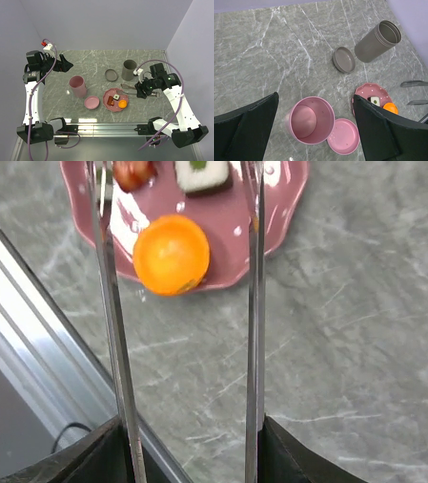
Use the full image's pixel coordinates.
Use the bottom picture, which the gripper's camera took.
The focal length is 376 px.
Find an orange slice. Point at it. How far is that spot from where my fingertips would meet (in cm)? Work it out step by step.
Where the fingertips would meet: pixel (192, 422), depth ≈ 14.9 cm
Orange slice: pixel (171, 254), depth ≈ 29.3 cm
Forward = object depth − fingertip depth = 29.3 − 14.9 = 14.4 cm
Right of the fingertips ≈ -2.2 cm
Down from the fingertips ≈ -11.3 cm
Straight-line distance = √(forward² + right² + down²) = √(14.4² + (-2.2)² + (-11.3)²) = 18.4 cm
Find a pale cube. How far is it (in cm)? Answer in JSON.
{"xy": [200, 168], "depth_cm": 28.0}
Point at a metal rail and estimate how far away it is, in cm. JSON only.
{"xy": [18, 311], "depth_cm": 36.7}
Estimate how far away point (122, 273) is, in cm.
32.0
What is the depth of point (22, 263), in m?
0.36
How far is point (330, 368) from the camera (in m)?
0.34
